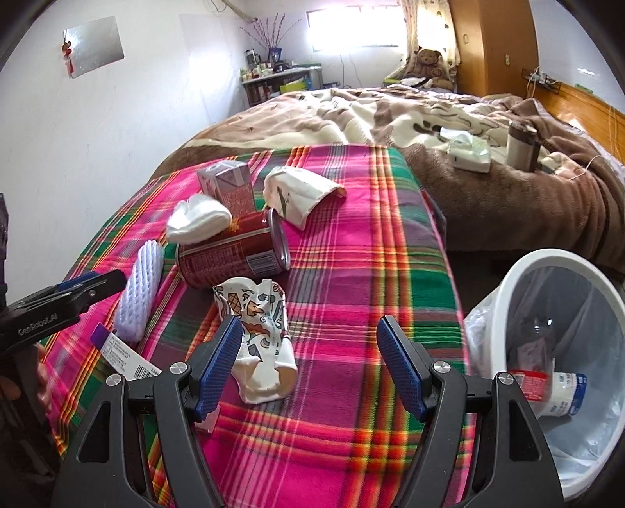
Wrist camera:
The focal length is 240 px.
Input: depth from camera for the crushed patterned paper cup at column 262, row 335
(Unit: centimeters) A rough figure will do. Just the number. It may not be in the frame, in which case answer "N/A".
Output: 14
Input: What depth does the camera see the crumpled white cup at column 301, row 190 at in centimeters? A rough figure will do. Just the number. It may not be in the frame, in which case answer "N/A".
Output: 23
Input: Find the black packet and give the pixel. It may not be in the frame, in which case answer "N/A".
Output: N/A
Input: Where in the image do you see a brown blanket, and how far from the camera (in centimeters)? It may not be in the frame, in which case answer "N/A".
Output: column 485, row 205, 37 cm
